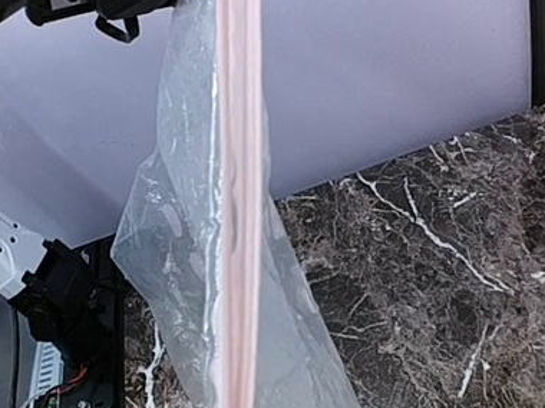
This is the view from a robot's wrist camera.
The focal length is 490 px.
**Question:** Distance between point (89, 25) and point (366, 136) please
I need it in metres.
**Answer:** 0.414 m

**Question:** Distance between point (422, 251) and point (372, 99) please
I need it in metres.
**Answer:** 0.245 m

**Question:** Distance between point (52, 382) and point (496, 268) please
I need it in metres.
**Answer:** 0.527 m

**Question:** Please report the distance between the lens and point (372, 99). I need it in metres.
**Answer:** It's roughly 0.681 m from the lens.

